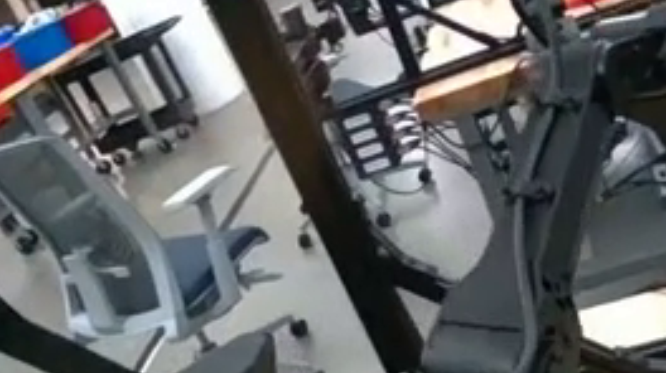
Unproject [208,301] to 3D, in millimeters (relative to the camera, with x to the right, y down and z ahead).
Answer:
(-347, 328, 2362)

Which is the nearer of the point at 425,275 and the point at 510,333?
the point at 510,333

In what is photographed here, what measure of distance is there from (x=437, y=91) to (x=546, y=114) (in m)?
1.518

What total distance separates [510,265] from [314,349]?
241.1cm

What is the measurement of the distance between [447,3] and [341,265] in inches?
85.18

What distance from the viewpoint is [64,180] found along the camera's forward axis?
7.621 ft

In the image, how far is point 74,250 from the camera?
2.371 m

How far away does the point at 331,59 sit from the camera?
231.4cm

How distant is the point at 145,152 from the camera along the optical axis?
5.651m

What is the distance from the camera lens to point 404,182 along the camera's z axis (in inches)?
147.08

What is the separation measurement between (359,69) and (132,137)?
140.38 inches

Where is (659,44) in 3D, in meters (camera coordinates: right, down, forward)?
(0.199, -0.087, 0.485)

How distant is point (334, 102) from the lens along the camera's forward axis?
2147 millimetres

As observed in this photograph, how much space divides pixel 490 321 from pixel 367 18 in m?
2.157

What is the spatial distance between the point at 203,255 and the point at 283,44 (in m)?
1.841

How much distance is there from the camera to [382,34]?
2456mm

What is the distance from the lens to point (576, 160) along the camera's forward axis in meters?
0.453

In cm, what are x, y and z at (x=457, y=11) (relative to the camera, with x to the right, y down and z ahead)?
(38.5, -53.0, 248.8)

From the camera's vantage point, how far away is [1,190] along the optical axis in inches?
92.80
